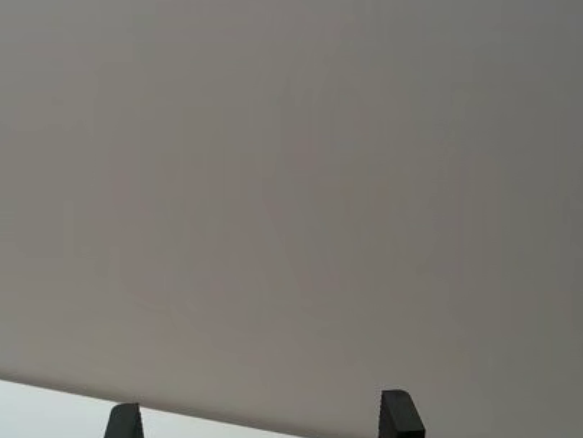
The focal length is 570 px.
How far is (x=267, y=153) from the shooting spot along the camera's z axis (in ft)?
1.250

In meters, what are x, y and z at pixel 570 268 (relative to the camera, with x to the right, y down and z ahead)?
(0.174, 0.032, 0.366)

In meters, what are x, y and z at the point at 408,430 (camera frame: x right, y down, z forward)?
(0.031, 0.056, 0.150)

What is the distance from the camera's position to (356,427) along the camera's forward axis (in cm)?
44.8

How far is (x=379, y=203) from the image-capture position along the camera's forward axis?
14.86 inches

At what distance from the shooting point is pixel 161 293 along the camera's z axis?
44.1cm

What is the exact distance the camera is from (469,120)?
0.347m

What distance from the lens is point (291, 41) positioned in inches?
13.84

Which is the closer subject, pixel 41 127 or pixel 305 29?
pixel 305 29

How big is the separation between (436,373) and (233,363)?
0.515 ft

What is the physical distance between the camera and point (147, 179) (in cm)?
40.7

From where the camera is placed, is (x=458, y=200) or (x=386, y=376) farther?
(x=386, y=376)

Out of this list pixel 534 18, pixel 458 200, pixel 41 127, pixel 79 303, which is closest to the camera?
pixel 534 18

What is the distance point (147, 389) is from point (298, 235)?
0.683 feet

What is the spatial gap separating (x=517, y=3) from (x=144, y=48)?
22.1 cm

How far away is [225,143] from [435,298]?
0.178 m

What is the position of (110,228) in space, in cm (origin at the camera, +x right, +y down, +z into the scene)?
(-14.0, 0.7, 43.0)

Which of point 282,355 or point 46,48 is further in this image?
point 282,355

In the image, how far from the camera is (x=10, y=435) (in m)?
0.419

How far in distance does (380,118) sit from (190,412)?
11.67 inches

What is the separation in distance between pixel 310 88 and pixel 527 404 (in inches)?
10.57

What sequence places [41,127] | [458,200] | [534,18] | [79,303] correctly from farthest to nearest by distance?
[79,303] → [41,127] → [458,200] → [534,18]

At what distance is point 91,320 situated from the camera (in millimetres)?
467
